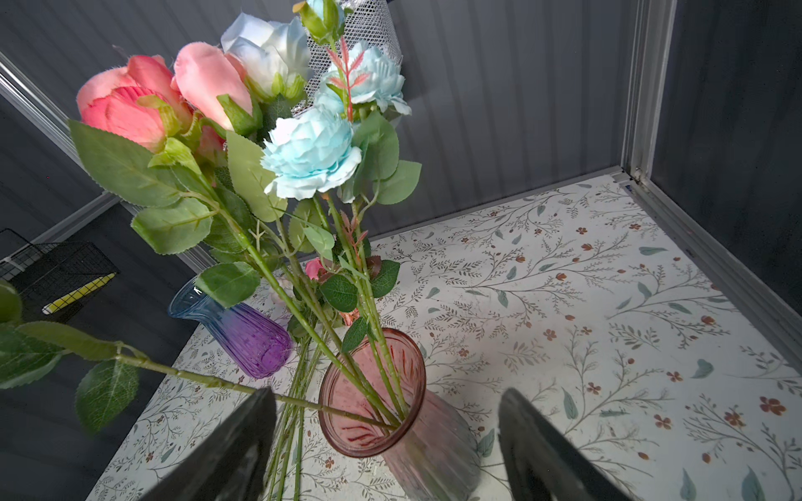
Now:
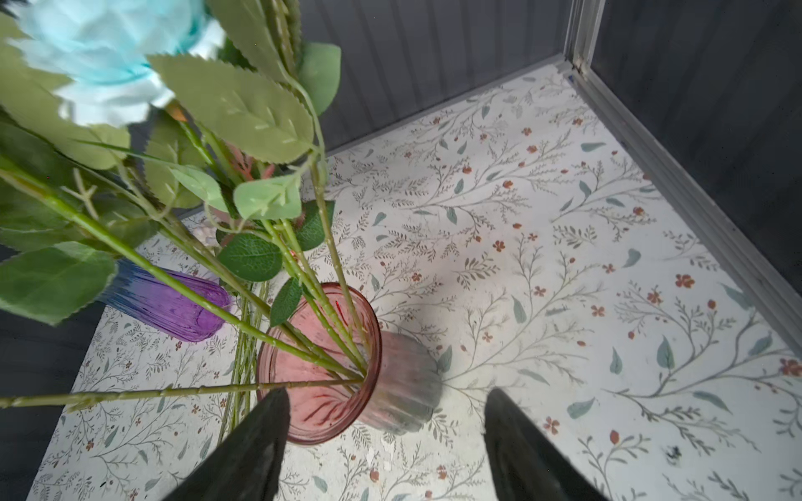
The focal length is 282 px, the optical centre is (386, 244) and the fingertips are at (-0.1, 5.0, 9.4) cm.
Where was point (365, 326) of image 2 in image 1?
[413, 375]
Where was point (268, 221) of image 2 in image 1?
[355, 269]
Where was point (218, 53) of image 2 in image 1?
[356, 165]
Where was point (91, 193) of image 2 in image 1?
[261, 234]
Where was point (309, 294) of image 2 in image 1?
[372, 335]
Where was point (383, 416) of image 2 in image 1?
[416, 473]
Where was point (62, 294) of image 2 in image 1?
[233, 291]
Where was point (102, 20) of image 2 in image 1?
[310, 150]
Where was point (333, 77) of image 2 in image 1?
[413, 182]
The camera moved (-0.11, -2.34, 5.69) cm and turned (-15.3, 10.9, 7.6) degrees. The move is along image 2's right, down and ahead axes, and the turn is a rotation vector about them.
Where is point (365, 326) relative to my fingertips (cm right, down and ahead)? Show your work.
Match in image 1: (413, 375)
Lens distortion: small, but non-square pixels can throw off triangulation
Depth ≈ 20.7 cm
Right of the camera ≈ -1.5 cm
Down from the camera ≈ 5.7 cm
Offset = (right, down, depth) − fingertips = (-1.5, 5.7, 20.7) − (-0.1, 5.0, 9.4) = (-1.4, 0.7, 11.3) cm
Would closing now pinch that exact spot? no
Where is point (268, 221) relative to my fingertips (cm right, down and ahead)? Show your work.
Match in image 1: (355, 269)
Lens distortion: small
With the camera's turn undone = (355, 269) rotated by (15.3, -10.9, -7.6) degrees = (297, 200)
Shift in x = 297 − 268 = 29 px
Pixels from centre = 297 − 386 = -89 px
Depth = (focal length × move right − pixels from centre × move ahead) ÷ shift = (282 × (-0.11) − (-89) × 5.69) ÷ 29 = (-31.02 − (-506.41)) ÷ 29 = 475.39 ÷ 29 = 16.4 cm
Right of the camera = (x − centre x) × depth ÷ focal length = (268 − 386) × 16.4 ÷ 282 = -6.9 cm
Down from the camera = (y − centre y) × depth ÷ focal length = (221 − 244) × 16.4 ÷ 282 = -1.3 cm
Offset = (right, down, depth) − fingertips = (-6.9, -1.3, 16.4) − (-0.1, 5.0, 9.4) = (-6.8, -6.3, 7.0) cm
Would closing now pinch that exact spot? no
